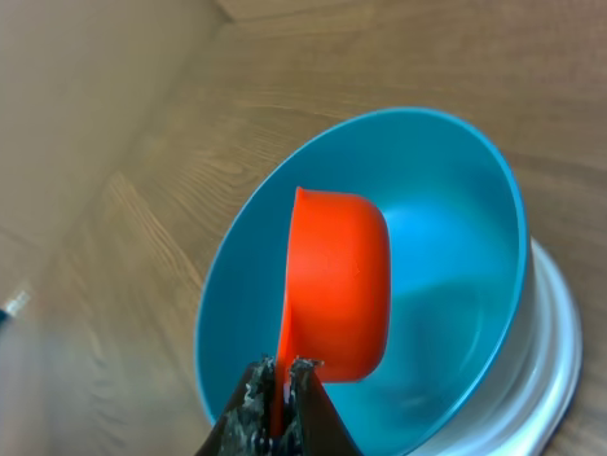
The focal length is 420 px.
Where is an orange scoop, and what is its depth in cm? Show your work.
Location: (335, 306)
Endpoints: (284, 311), (387, 322)
Size in pixels = √((387 - 284)² + (322 - 311)²) = 104 px
Real size ≈ 2.9 cm
Distance = focal length · real size / size in pixels = 420 · 2.9 / 104 = 11.7 cm
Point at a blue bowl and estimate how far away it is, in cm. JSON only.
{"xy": [404, 156], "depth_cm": 21.9}
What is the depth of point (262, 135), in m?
0.516
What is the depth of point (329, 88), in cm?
46.8
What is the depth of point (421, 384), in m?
0.191
